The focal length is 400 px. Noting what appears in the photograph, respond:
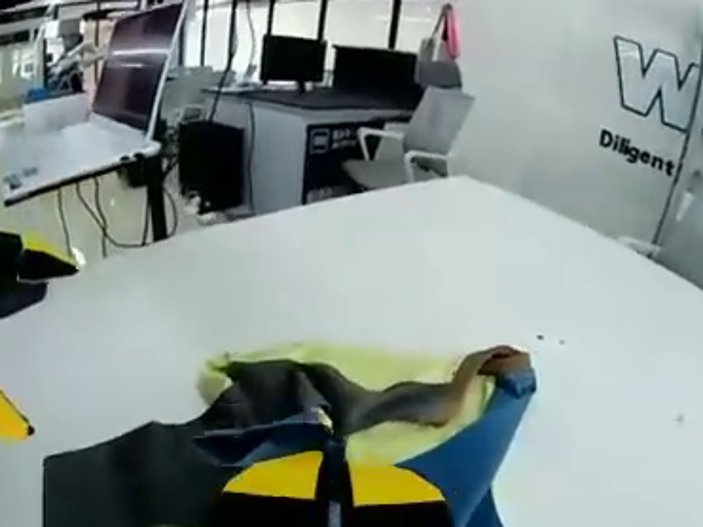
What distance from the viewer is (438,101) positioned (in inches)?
84.44

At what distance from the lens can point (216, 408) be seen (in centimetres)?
27.9

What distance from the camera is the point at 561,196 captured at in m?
2.347

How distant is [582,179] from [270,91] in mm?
2176

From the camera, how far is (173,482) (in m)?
0.227

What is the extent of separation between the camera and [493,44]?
227.9cm

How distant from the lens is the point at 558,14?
1948 millimetres

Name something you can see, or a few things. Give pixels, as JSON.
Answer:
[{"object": "garment", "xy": [324, 395]}]

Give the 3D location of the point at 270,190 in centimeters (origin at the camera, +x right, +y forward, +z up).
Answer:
(-49.5, 239.2, 44.9)

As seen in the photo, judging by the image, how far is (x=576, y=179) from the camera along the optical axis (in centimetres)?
225.5

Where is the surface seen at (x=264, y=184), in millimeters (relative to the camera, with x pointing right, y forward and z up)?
(-538, 2420, 492)

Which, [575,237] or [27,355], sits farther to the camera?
[575,237]

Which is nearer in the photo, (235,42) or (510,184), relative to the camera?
(510,184)

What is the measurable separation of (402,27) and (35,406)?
396.3 centimetres

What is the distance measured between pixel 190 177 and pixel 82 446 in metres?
2.535

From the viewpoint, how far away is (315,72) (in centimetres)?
280.9

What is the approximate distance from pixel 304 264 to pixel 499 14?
2.555 m

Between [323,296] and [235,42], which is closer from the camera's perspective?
[323,296]
